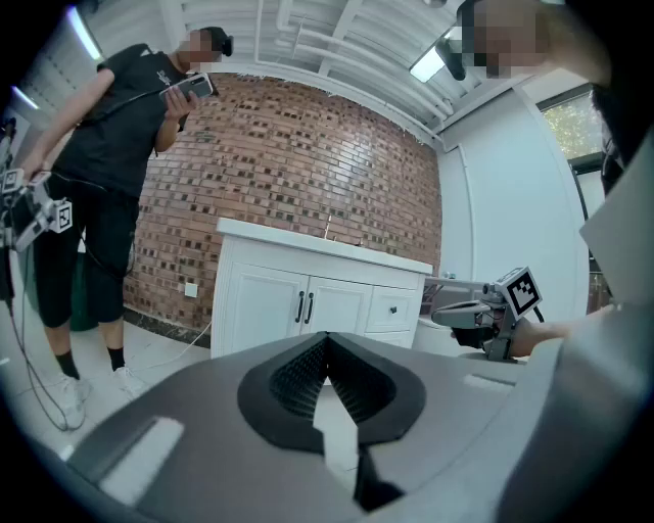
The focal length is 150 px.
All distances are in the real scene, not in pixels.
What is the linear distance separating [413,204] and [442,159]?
1060 mm

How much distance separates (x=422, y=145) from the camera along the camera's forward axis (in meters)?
1.57

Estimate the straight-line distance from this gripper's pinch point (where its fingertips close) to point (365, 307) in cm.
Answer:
59.7

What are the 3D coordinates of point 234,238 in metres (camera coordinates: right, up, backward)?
(-0.336, 0.081, -0.504)

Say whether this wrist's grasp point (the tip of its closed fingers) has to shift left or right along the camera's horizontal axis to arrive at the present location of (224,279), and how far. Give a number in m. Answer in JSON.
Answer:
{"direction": "left", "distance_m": 0.380}

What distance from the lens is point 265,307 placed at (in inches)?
21.25

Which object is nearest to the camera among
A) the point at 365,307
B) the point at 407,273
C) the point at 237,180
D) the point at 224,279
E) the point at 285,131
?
the point at 224,279

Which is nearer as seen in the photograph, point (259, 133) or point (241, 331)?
point (241, 331)

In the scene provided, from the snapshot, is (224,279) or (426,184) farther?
(426,184)

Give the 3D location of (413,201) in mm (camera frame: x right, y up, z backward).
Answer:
(896, 621, -1436)

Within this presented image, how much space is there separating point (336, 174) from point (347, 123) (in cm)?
65.9

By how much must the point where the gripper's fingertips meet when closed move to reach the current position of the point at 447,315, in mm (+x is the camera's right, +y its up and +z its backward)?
(197, -40, -108)

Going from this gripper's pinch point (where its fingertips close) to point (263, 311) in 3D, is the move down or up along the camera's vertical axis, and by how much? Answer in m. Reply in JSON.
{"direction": "down", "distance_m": 0.135}

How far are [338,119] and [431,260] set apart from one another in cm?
176.3

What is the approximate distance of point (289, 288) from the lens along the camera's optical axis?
1.869 ft

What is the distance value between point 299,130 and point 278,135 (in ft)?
0.64

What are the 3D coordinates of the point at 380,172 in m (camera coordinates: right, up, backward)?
(0.503, 0.845, -1.303)

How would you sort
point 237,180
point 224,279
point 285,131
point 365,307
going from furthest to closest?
1. point 285,131
2. point 237,180
3. point 365,307
4. point 224,279

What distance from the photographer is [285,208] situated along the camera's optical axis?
102.4 centimetres

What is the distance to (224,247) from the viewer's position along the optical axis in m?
0.49

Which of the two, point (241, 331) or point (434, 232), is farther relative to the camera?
point (434, 232)

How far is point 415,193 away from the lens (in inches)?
57.20

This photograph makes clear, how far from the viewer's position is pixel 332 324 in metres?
0.61

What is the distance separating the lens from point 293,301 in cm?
57.3

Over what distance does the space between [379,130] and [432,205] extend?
1047 millimetres

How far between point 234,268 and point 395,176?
160.3 cm

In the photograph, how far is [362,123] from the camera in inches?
49.62
